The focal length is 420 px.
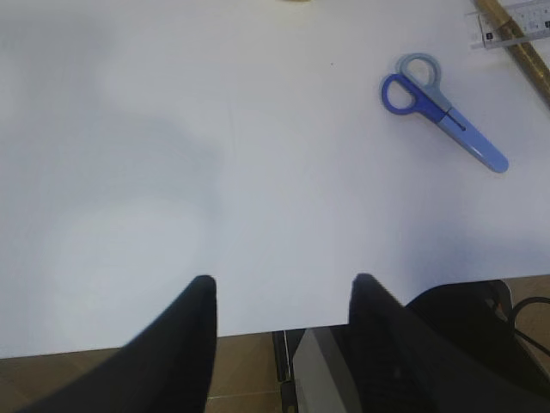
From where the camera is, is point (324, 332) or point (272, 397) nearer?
point (324, 332)

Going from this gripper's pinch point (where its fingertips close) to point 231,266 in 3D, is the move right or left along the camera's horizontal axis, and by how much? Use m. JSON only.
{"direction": "left", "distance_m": 0.038}

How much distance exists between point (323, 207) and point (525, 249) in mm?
172

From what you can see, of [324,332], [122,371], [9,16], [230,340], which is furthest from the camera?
[230,340]

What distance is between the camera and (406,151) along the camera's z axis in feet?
1.16

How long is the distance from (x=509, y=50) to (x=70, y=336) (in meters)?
0.43

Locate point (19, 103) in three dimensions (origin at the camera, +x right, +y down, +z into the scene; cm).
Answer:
(-20.4, -7.1, 34.0)

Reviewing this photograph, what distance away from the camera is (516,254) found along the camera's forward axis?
1.166 ft

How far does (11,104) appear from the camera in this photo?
340 millimetres

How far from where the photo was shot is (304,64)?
349mm

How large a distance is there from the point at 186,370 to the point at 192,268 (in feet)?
0.87

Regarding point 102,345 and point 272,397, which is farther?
point 272,397

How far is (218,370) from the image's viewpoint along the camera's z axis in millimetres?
1091

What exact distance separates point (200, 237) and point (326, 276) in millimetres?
109

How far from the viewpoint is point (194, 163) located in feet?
1.13

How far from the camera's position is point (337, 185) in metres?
0.35

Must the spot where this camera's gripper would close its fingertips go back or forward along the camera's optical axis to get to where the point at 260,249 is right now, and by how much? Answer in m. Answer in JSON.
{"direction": "forward", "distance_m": 0.227}

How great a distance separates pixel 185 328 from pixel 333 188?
27.2 cm

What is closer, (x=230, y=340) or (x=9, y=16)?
(x=9, y=16)

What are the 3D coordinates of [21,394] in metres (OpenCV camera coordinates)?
(-0.646, 0.513, 1.081)

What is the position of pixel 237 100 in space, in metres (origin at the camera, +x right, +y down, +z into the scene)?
(-0.031, -0.076, 0.347)

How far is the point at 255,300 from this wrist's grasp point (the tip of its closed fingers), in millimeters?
235

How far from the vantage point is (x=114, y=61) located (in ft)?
1.13

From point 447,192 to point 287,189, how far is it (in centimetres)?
13.3

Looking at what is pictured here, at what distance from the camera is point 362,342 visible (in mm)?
105

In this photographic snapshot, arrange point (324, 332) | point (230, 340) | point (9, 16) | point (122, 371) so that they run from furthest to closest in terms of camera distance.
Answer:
1. point (230, 340)
2. point (324, 332)
3. point (9, 16)
4. point (122, 371)

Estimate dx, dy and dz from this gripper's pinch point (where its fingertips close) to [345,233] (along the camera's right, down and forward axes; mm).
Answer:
(56, 2, 230)
